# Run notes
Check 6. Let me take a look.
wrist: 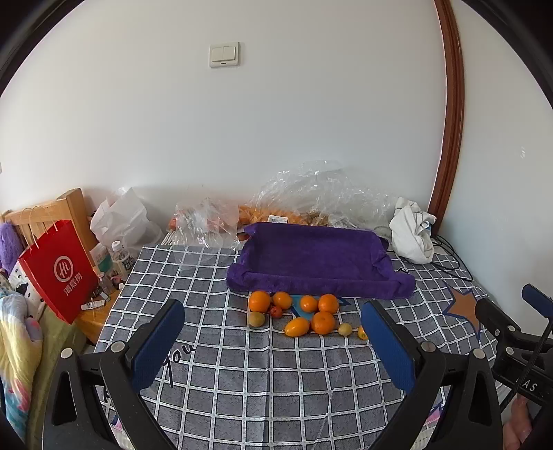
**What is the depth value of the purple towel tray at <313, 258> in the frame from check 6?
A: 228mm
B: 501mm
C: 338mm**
B

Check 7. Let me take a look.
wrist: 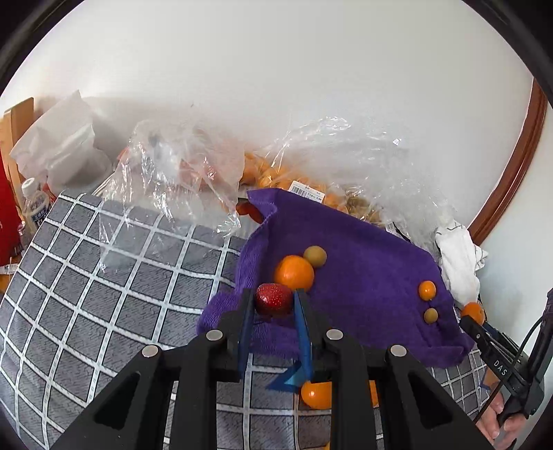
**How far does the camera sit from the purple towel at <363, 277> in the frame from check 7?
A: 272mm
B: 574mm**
A

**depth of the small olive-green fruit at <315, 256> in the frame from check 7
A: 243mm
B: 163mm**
A

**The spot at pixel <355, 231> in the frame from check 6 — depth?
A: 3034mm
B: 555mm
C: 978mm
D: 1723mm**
B

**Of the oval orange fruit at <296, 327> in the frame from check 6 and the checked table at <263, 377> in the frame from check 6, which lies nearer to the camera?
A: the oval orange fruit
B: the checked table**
B

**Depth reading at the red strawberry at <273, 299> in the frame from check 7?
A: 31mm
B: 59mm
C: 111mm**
C

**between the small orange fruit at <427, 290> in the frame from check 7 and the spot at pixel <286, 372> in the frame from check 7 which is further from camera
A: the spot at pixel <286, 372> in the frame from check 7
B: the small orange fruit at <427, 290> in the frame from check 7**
B

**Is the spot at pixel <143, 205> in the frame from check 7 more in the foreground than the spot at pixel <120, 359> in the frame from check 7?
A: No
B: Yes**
A

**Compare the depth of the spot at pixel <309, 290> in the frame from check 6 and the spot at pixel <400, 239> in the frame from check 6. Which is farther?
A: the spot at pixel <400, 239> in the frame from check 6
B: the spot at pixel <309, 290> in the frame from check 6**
A

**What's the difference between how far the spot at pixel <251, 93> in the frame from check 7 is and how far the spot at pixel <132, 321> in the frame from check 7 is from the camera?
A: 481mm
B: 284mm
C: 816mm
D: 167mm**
D

